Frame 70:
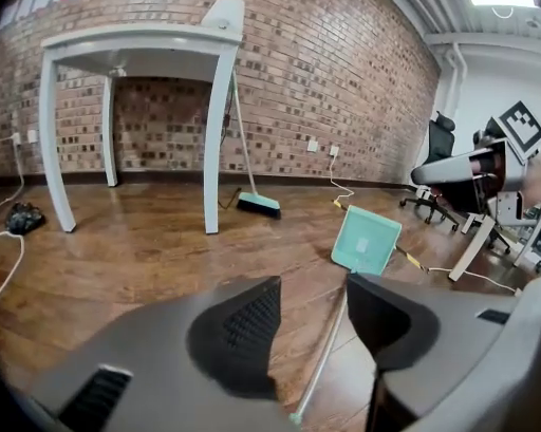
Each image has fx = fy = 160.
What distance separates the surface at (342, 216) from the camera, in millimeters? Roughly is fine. Roughly 972 mm
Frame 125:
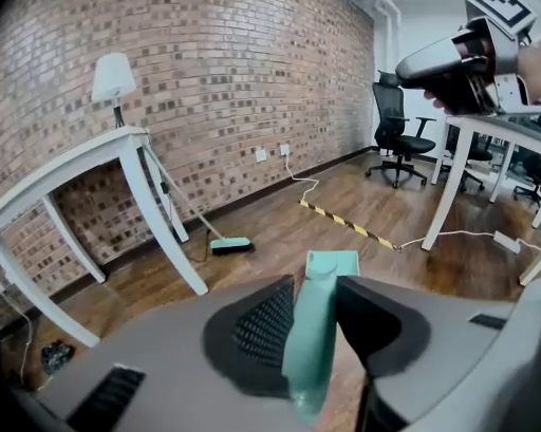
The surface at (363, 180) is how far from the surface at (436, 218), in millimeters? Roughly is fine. Roughly 949 mm
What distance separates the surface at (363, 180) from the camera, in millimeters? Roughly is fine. Roughly 1385 mm
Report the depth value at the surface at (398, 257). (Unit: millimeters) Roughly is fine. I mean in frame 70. Roughly 648 mm
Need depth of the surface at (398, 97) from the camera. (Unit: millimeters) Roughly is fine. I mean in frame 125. Roughly 1044 mm
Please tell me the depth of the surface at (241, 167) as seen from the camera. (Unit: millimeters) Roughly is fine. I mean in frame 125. Roughly 1203 mm
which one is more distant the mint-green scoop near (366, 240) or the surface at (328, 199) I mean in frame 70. The surface at (328, 199)
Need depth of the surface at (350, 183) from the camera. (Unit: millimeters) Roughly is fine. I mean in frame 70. Roughly 1551 mm
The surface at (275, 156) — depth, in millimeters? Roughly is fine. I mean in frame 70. Roughly 1168 mm
